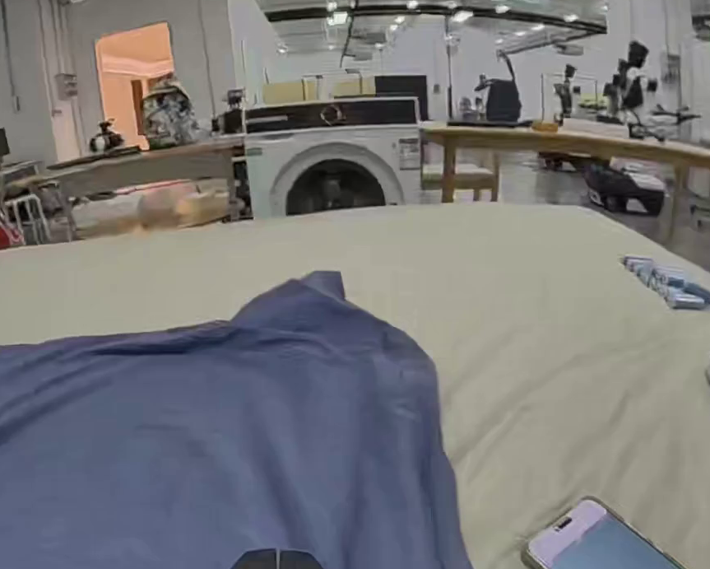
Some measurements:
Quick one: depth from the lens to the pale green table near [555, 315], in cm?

That's 56.7 cm.

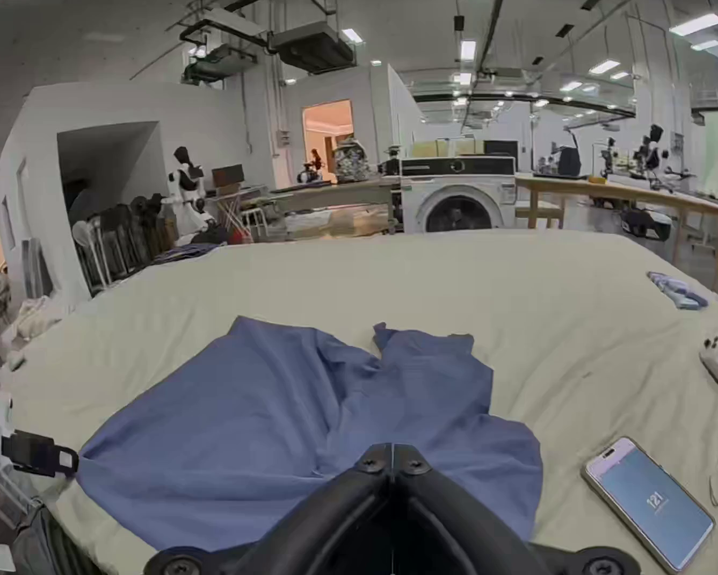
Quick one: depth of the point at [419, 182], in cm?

That's 149.2 cm.

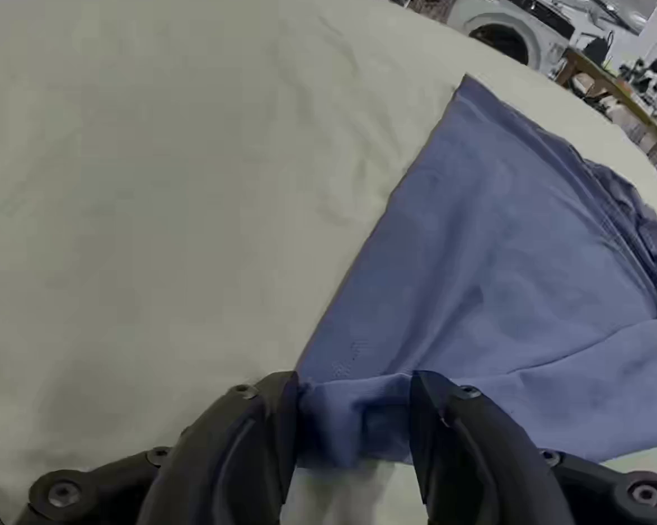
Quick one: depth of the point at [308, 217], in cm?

That's 17.1 cm.

